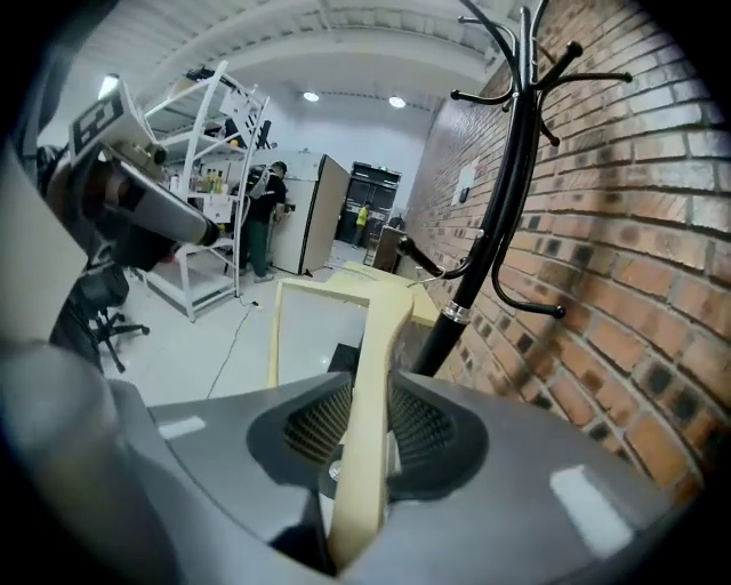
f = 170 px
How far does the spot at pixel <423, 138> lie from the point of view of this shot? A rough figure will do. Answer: Looks like 4.0 m.
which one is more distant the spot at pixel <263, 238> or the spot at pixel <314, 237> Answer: the spot at pixel <314, 237>
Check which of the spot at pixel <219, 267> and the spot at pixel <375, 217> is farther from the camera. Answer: The spot at pixel <375, 217>, it's more distant.
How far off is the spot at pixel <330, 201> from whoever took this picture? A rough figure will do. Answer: It's roughly 2.6 m from the lens.
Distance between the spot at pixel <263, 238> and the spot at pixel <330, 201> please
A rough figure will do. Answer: About 1.3 m apart.
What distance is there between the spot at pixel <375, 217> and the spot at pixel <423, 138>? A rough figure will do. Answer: Around 2.8 m, point to point.
